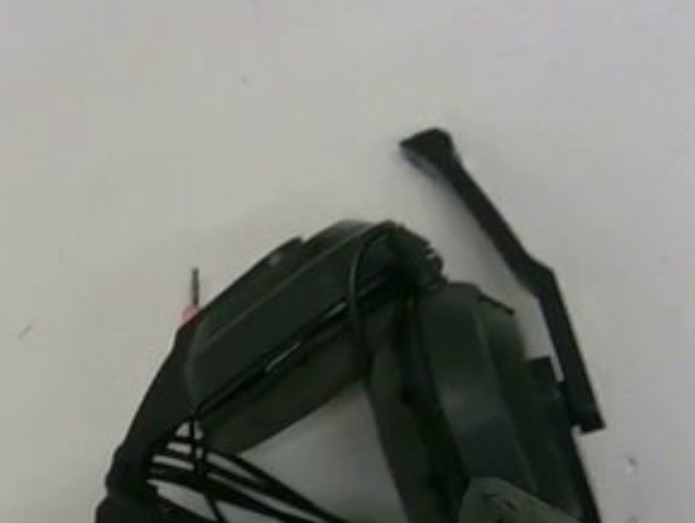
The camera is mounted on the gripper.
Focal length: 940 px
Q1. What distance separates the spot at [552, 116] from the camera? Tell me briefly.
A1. The camera is 12.1 inches from the spot at [552, 116].

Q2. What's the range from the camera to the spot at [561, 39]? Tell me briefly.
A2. The spot at [561, 39] sits about 12.2 inches away.

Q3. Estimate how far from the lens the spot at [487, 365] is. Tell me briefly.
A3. About 9.3 inches from the camera.

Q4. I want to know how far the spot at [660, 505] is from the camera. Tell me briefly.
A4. Looks like 11.4 inches.

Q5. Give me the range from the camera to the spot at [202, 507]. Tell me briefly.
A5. That's 13.2 inches.

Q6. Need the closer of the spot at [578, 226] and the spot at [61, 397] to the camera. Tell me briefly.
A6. The spot at [578, 226].

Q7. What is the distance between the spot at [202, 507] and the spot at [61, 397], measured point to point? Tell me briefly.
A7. That's roughly 3.1 inches.

